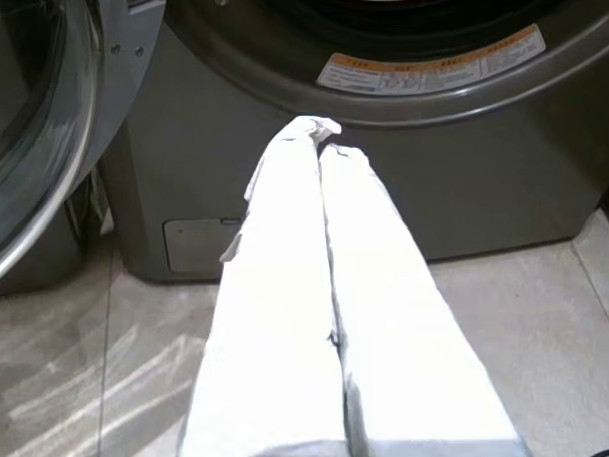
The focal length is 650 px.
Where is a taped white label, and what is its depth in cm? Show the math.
Pixel: (352, 75)
Opposite edges: (317, 82), (544, 49)
Size in pixels = sqrt((544 - 317)**2 + (82 - 49)**2) = 229 px
Actual size ~ 23.0 cm
Distance from the camera = focal length * actual size / size in pixels = 650 * 23.0 / 229 = 65.3 cm
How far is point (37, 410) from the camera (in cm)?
75.0
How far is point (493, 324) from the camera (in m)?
0.821
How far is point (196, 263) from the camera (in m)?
0.811
